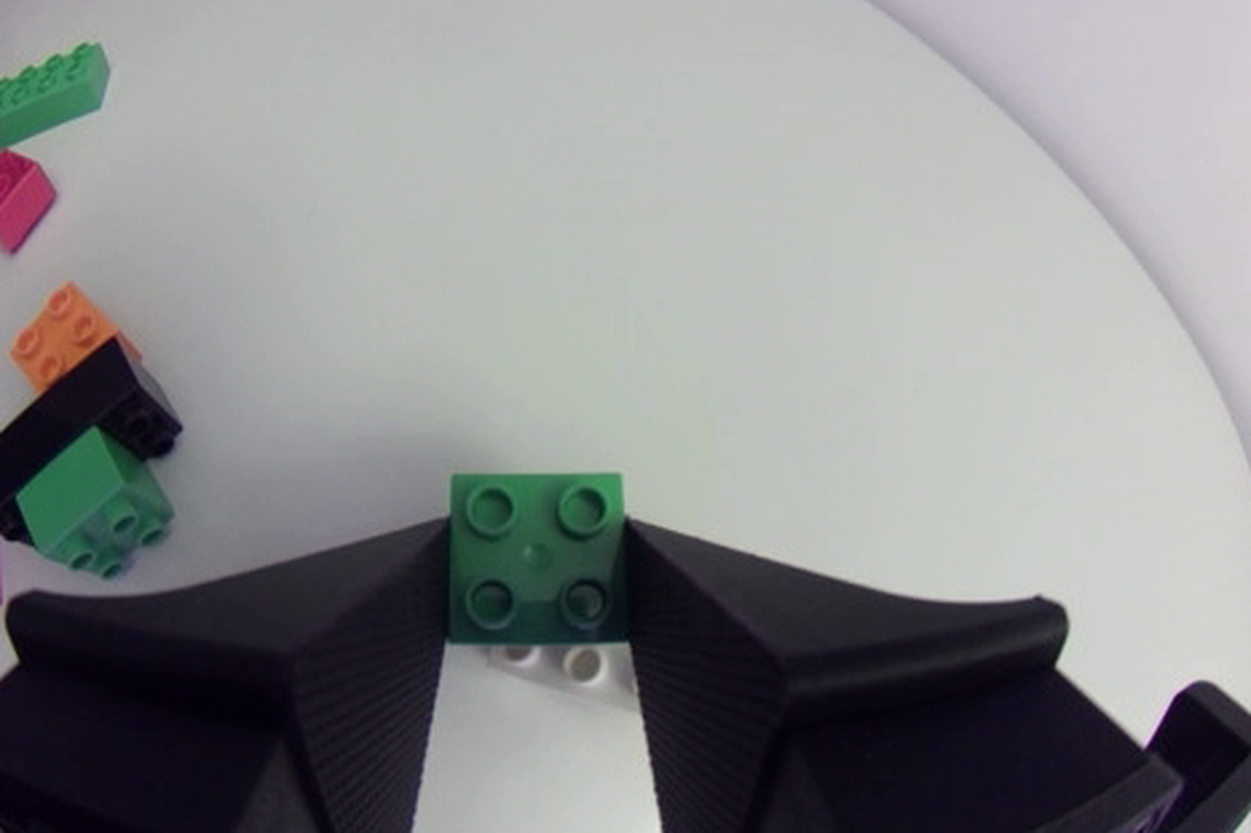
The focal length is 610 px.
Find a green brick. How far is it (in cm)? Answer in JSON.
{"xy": [537, 523], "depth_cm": 10.9}
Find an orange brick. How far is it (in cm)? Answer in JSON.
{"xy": [68, 328], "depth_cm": 13.9}
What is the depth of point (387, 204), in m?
0.20
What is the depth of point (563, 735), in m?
0.14
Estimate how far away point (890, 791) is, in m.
0.03
